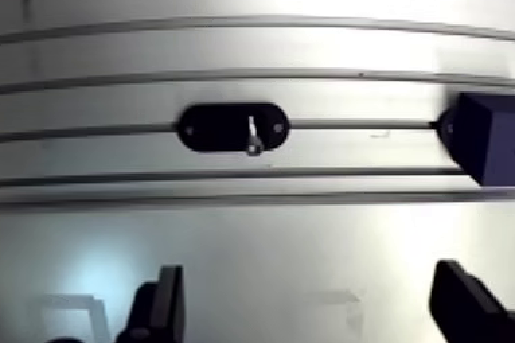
Lengthwise, the black oval holder comes in at around 10.7 centimetres.
The camera sees the dark blue cube at a depth of 42.0 centimetres.
Width-wise, the black oval holder comes in at 4.5 centimetres.
The smooth plate near (297, 268) and the dark blue cube near (503, 140) are 25.4 centimetres apart.
